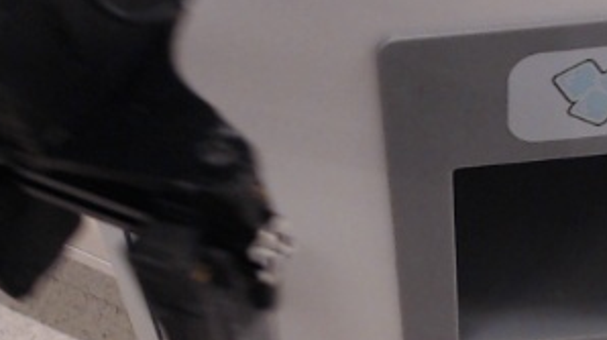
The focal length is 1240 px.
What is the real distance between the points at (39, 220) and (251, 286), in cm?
5.8
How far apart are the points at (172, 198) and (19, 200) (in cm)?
7.2
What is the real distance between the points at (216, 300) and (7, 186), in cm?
5.8
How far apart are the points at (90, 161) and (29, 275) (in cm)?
8.1
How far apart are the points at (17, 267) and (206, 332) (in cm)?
6.5
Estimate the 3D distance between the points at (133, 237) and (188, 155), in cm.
2.2
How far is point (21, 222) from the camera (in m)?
0.284
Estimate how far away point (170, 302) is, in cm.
23.9
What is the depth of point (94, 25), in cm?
22.8
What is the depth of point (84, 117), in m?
0.228
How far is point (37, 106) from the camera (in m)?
0.221
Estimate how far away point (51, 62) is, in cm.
22.1
